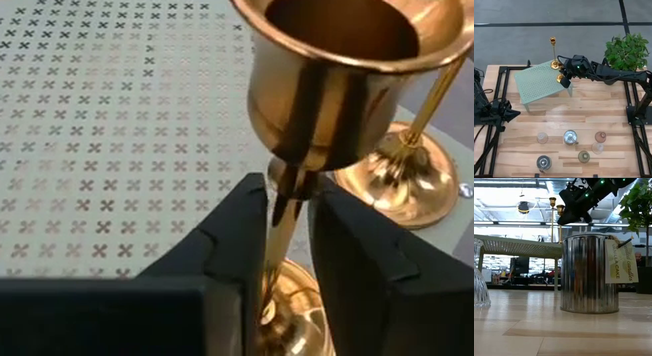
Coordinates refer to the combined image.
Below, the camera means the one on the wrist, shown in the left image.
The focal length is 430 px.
> What tool-frame translation puts the tip on the short gold candlestick near <354, 23>? Round it.
Right 0.01 meters; up 0.04 meters; back 0.01 meters
